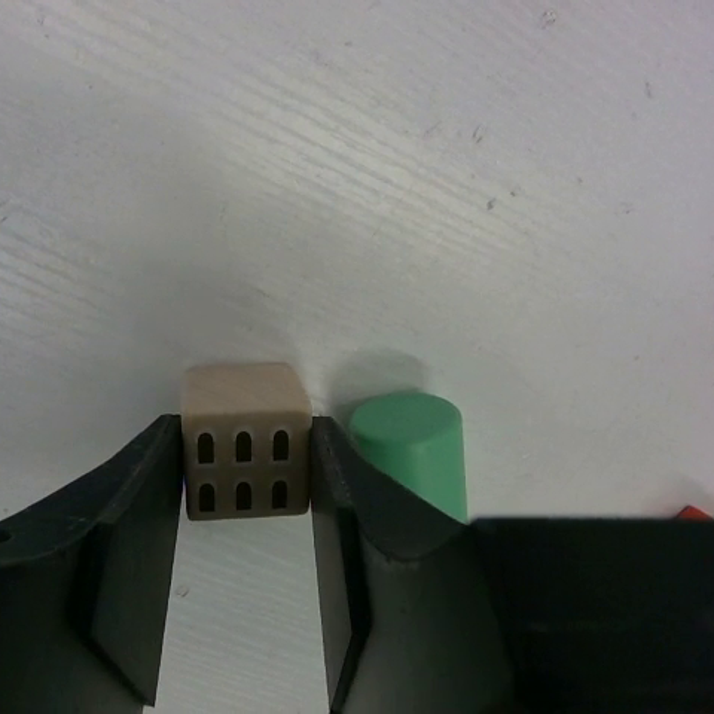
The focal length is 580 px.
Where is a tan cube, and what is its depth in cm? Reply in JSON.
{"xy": [244, 412], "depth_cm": 13.1}
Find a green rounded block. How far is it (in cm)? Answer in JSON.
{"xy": [406, 432], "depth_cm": 14.4}
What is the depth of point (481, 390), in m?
0.168
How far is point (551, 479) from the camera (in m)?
0.182
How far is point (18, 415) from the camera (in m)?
0.150
